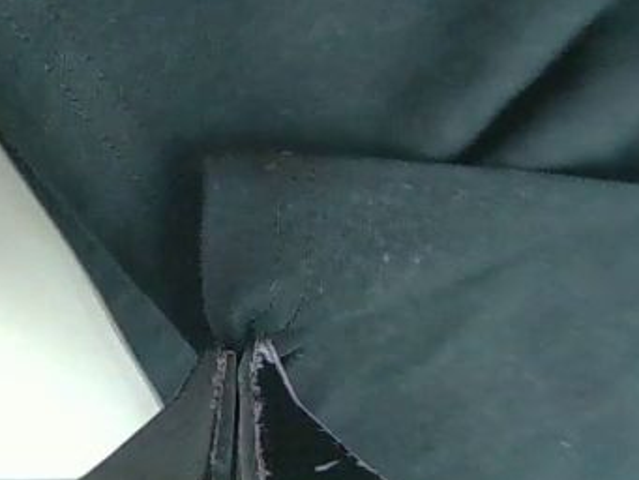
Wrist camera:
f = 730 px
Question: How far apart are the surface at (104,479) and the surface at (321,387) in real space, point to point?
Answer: Straight line: 13.8 cm.

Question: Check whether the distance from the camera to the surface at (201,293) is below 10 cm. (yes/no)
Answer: no

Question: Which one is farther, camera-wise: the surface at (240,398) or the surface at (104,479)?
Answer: Farther: the surface at (240,398)

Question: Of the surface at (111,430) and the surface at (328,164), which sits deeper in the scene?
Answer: The surface at (111,430) lies farther out.

